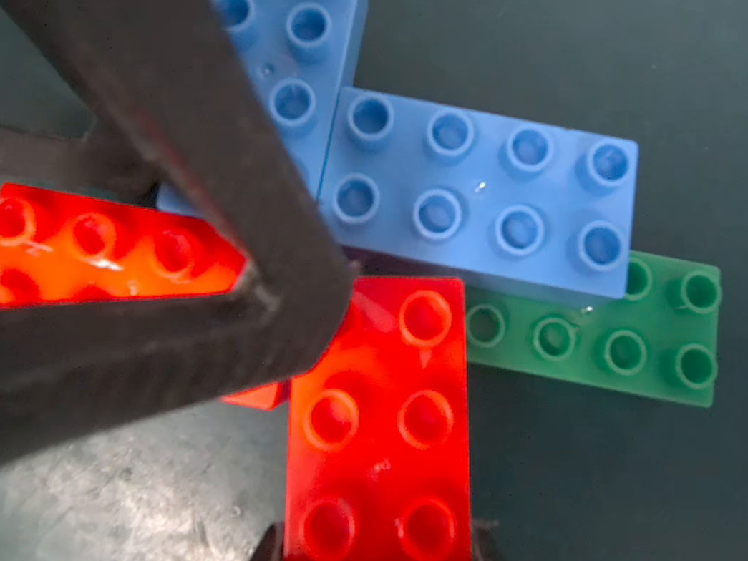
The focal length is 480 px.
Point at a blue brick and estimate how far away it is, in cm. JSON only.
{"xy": [493, 199], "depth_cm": 10.5}
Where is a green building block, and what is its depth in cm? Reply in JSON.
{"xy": [636, 345], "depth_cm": 11.5}
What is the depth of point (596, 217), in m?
0.10
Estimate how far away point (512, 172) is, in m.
0.10
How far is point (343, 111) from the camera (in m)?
0.11
